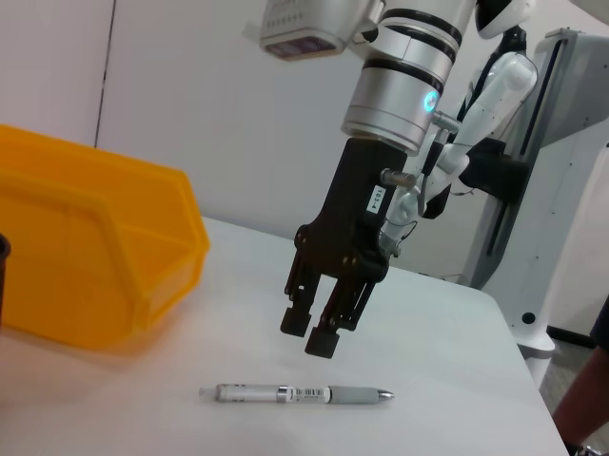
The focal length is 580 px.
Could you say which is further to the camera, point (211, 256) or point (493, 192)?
point (493, 192)

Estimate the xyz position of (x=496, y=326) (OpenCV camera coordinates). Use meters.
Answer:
(0.225, 0.109, 0.665)

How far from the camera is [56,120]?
73.8 cm

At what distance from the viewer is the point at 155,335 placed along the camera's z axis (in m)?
0.466

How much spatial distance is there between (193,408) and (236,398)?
31 mm

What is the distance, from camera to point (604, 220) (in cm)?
275.3

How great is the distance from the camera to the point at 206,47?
2.624 feet

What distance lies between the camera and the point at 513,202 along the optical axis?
2.045 metres

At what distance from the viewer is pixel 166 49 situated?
0.810 meters

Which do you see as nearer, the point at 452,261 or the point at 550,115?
the point at 550,115

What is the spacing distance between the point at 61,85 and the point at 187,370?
46.8 cm

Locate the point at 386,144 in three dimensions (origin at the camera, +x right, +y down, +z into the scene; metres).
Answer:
(0.057, -0.056, 0.375)

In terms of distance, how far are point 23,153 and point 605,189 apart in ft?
9.132

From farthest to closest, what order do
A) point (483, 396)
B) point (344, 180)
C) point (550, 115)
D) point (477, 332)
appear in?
point (550, 115) > point (477, 332) > point (483, 396) > point (344, 180)

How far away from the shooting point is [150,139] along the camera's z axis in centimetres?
84.3

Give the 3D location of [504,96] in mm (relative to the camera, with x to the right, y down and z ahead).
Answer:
(636, -415, 1800)

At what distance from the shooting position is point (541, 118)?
198.1cm

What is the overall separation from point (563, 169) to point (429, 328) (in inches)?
62.07

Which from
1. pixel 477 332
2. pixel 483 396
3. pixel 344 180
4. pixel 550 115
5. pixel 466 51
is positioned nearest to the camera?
pixel 344 180

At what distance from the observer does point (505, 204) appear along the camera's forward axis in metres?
2.070

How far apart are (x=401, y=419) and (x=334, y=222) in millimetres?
161

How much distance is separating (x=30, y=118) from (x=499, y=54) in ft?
5.592
